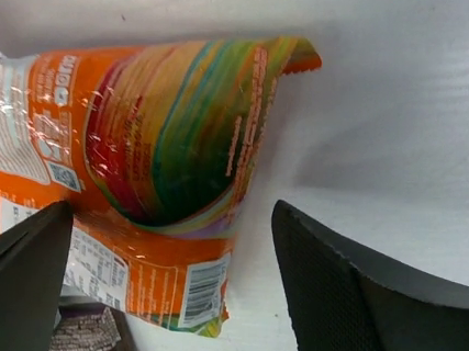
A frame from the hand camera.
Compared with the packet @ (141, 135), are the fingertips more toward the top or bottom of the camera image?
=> bottom
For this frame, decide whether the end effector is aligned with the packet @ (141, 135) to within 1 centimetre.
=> no
